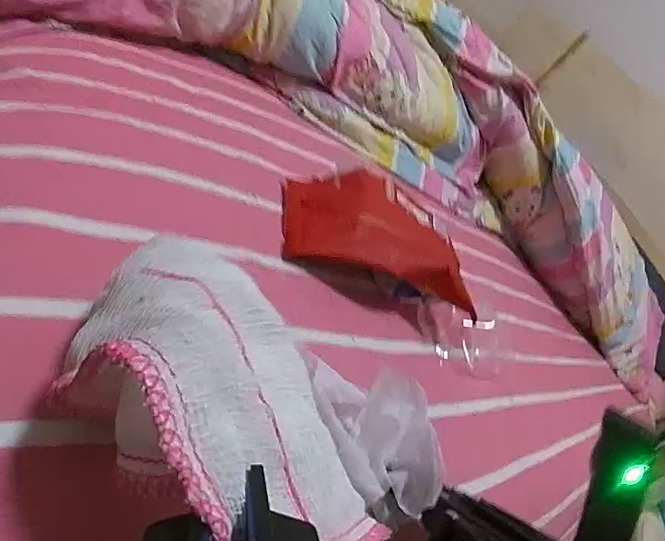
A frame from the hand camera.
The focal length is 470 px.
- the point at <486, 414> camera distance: 42 centimetres
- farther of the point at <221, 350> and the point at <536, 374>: The point at <536, 374>
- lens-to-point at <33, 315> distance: 19 centimetres
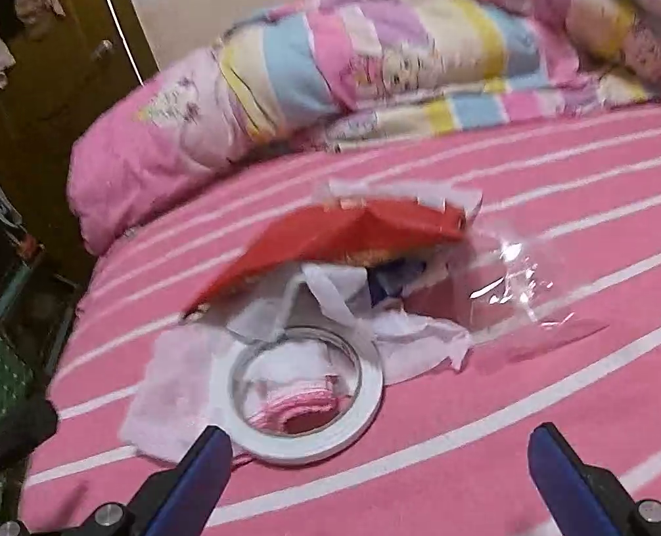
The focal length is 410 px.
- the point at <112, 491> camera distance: 22 centimetres
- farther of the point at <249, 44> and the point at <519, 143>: The point at <249, 44>
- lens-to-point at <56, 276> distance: 163 centimetres
